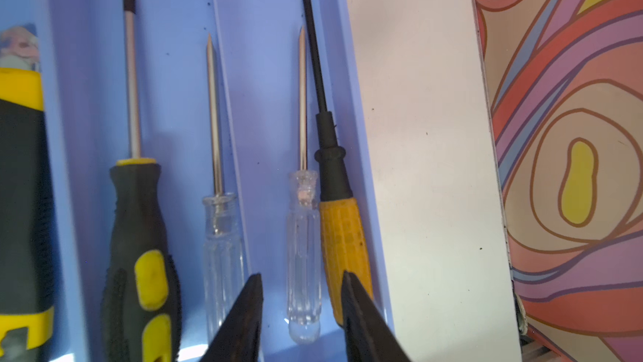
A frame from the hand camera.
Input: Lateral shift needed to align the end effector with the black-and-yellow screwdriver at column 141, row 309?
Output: Left: 5.5 centimeters.
